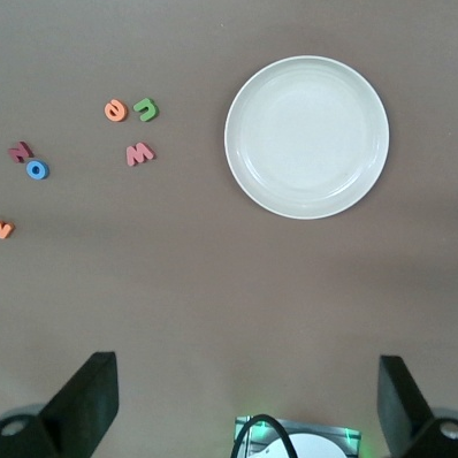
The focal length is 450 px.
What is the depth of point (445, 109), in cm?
54.1
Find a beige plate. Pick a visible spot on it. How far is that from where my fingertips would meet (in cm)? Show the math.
Where the fingertips would meet: pixel (252, 365), depth ≈ 16.4 cm
Beige plate: pixel (307, 137), depth ≈ 55.7 cm
Forward = object depth - fingertip depth = 55.7 - 16.4 = 39.3 cm
Right of the fingertips ≈ 4.4 cm
Down from the fingertips ≈ -14.2 cm
Straight-line distance = √(forward² + right² + down²) = √(39.3² + 4.4² + (-14.2)²) = 42.0 cm
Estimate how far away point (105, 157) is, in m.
0.587
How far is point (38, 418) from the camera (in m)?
0.110
